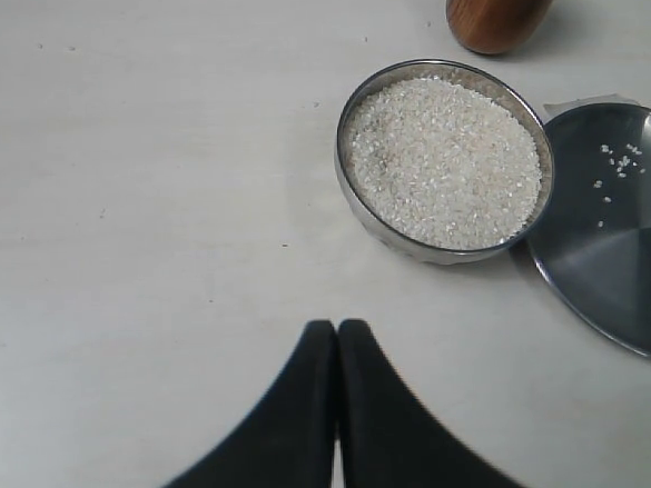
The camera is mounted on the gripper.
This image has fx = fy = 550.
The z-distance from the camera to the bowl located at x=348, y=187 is thirty-two centimetres.
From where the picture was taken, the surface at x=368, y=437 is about seven centimetres away.
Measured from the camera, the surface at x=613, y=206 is forty centimetres away.
